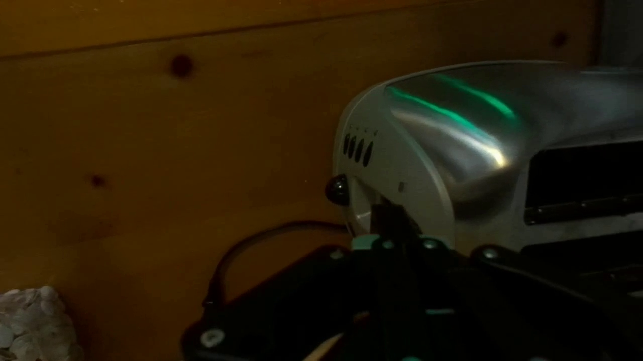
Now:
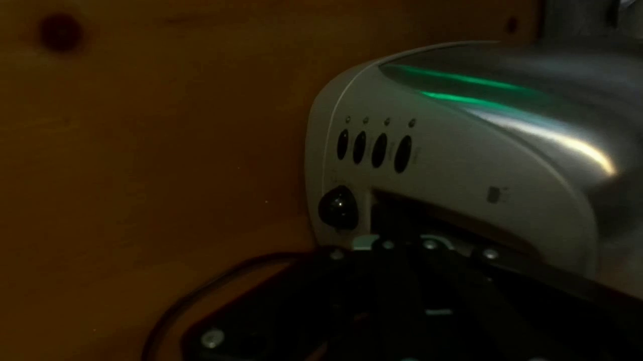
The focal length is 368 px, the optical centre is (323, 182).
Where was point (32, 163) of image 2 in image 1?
[163, 142]
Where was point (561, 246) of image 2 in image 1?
[430, 224]
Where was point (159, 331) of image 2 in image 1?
[229, 258]
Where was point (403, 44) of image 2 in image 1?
[431, 62]
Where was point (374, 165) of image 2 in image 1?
[356, 161]
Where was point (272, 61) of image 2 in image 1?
[314, 79]
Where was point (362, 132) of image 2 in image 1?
[354, 136]
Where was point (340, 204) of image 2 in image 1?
[340, 186]
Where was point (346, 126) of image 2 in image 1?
[349, 130]
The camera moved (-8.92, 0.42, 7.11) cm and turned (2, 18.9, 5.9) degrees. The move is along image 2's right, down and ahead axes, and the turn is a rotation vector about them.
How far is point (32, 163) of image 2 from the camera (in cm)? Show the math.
In image 1: (163, 142)
Lens distortion: small
With the camera's turn undone = (163, 142) rotated by (-2, -18.9, -5.9) degrees = (-16, 175)
Disparity in x = -16 − 32 = -48 px
Pixels from centre = -16 − 323 = -339 px
Depth = (focal length × move right − pixels from centre × move ahead) ÷ disparity = (368 × (-8.92) − (-339) × 7.11) ÷ (-48) = (-3282.56 − (-2410.29)) ÷ (-48) = -872.27 ÷ (-48) = 18.2 cm
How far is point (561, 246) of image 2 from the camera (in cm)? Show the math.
In image 1: (430, 224)
Lens distortion: small
With the camera's turn undone = (430, 224) rotated by (-2, -18.9, -5.9) degrees = (310, 230)
Disparity in x = 310 − 561 = -251 px
Pixels from centre = 310 − 323 = -13 px
Depth = (focal length × move right − pixels from centre × move ahead) ÷ disparity = (368 × (-8.92) − (-13) × 7.11) ÷ (-251) = (-3282.56 − (-92.43)) ÷ (-251) = -3190.13 ÷ (-251) = 12.7 cm
